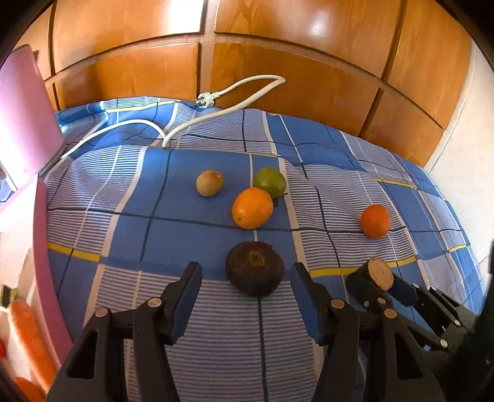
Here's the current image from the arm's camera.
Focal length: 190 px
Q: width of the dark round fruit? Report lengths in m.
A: 0.043 metres.
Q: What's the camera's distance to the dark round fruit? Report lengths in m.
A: 0.125 metres.
